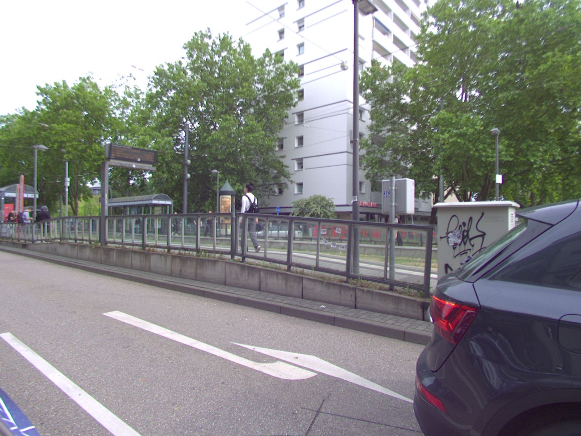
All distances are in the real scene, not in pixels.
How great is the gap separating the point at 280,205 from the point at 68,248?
33429mm

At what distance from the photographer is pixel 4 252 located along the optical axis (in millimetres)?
16992

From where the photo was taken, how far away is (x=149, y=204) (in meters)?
27.7

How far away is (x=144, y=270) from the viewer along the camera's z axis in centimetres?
933

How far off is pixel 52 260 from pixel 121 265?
4.33m

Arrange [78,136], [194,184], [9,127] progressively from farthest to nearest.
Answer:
[9,127] → [194,184] → [78,136]

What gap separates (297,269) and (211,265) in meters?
2.22

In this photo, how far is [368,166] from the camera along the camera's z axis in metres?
34.5

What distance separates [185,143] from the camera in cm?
4462

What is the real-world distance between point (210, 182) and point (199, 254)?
38487mm

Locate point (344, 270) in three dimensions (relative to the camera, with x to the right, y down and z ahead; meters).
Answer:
(0.86, 0.82, 5.84)

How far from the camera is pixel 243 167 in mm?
37337

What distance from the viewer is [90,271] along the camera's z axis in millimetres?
10348

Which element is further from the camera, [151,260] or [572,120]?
[572,120]

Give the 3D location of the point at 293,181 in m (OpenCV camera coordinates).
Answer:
(0.32, -4.36, 44.17)

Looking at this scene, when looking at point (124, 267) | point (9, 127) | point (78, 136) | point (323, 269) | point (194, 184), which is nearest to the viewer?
point (323, 269)

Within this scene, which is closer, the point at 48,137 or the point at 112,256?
the point at 112,256

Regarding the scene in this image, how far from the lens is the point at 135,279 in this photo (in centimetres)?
862

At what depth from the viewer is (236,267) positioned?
22.9ft

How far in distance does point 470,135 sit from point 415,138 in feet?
21.2

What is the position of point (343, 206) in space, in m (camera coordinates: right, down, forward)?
(5.80, -1.20, 39.49)

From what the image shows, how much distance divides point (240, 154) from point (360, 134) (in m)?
30.6

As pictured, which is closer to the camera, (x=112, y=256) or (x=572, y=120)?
(x=112, y=256)
